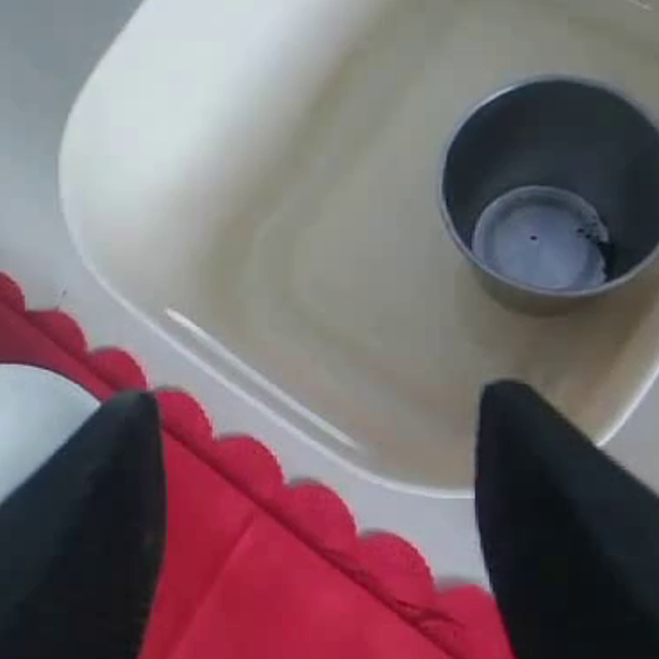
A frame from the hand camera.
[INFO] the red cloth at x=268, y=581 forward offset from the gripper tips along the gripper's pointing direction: 16.7 centimetres.
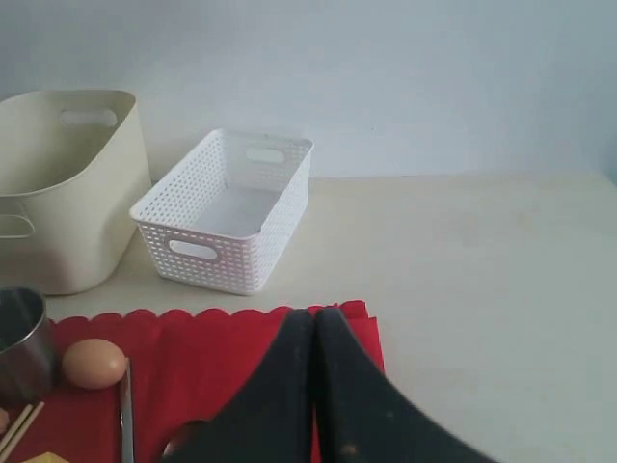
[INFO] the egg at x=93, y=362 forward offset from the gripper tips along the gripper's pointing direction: 24.2 centimetres.
